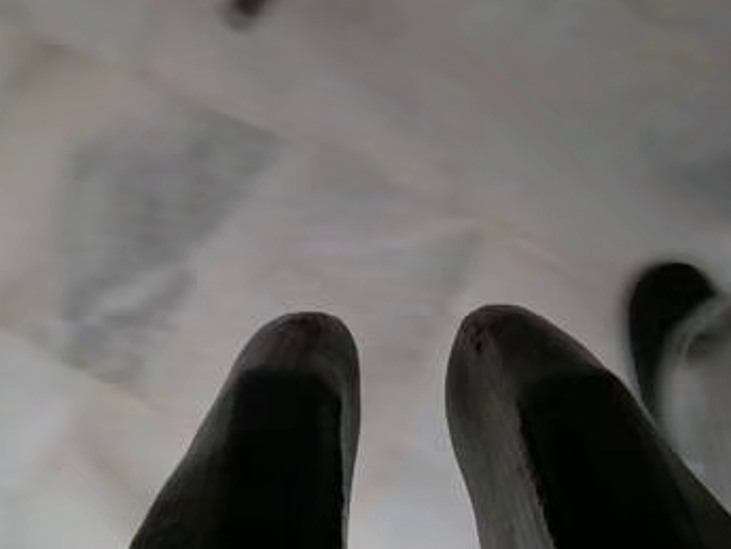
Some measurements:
(1) depth of the spot at <638, 285>
[inches]
Solution: 24.9 inches.
(2) the spot at <638, 304> vs the spot at <5, 132>, which is further away
Solution: The spot at <5, 132>.
(3) Please tell me the depth of the spot at <138, 314> as seen from the camera. [inches]
Solution: 29.7 inches.
(4) I'd like to know which is nearer the camera: the spot at <655, 270> or the spot at <206, 168>.
Solution: The spot at <655, 270>.
